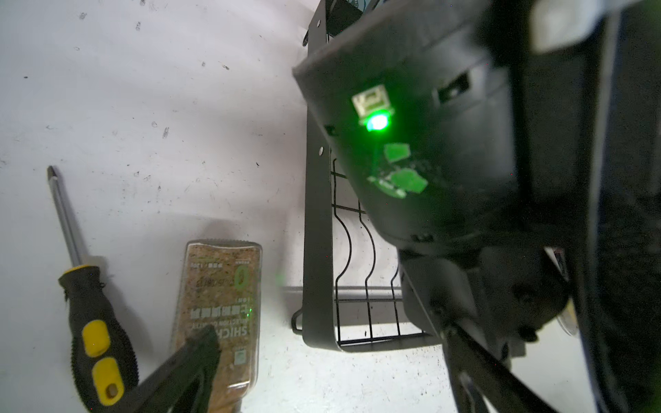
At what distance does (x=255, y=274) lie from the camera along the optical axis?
164 millimetres

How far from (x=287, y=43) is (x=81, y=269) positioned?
34.1 centimetres

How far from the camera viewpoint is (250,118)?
26.5 cm

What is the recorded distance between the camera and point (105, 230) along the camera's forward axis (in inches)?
6.63

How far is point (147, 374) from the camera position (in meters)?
0.154

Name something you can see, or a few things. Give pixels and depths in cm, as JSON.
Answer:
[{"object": "screwdriver", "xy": [91, 307], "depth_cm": 14.1}]

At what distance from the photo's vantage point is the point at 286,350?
0.659 ft

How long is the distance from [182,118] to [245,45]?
0.140 metres

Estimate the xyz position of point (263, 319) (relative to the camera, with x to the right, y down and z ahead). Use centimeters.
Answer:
(-5.7, 9.5, 20.0)

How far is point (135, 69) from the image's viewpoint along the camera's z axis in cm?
22.0

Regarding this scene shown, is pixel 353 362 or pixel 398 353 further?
pixel 398 353

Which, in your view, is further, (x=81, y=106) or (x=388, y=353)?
(x=388, y=353)

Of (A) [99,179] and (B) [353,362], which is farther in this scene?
(B) [353,362]

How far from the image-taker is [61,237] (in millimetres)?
156

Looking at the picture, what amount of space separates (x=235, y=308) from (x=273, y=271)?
70 mm

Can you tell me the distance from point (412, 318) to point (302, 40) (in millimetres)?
396

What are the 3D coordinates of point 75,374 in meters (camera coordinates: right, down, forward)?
(-0.139, 0.089, 0.127)

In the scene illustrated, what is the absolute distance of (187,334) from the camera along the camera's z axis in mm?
134
